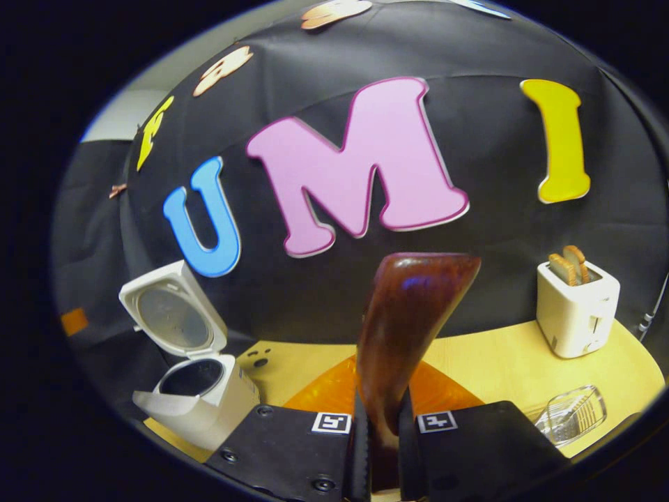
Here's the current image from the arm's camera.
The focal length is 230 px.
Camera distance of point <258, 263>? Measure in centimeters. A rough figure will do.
Its depth is about 51 centimeters.

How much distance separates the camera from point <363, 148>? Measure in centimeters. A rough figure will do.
Point <363, 148> sits about 33 centimeters away.

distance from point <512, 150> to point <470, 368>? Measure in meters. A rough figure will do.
They're about 0.49 meters apart.

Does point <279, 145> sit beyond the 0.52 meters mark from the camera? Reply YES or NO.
NO.

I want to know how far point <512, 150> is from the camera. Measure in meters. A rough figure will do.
I'd estimate 0.25 meters.

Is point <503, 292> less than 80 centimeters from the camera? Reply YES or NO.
YES.

